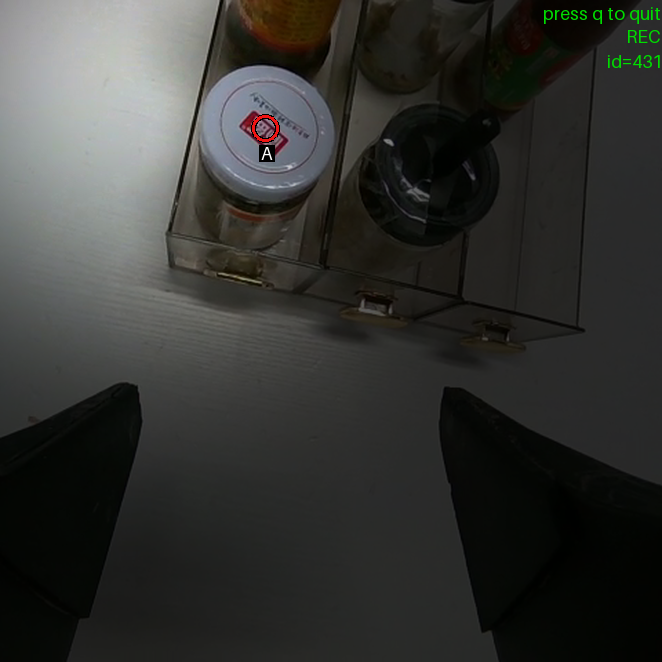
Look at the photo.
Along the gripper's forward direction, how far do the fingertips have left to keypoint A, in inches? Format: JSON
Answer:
{"estimate_in": 5.6}
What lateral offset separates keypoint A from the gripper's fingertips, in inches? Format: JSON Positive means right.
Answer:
{"right_in": -0.6}
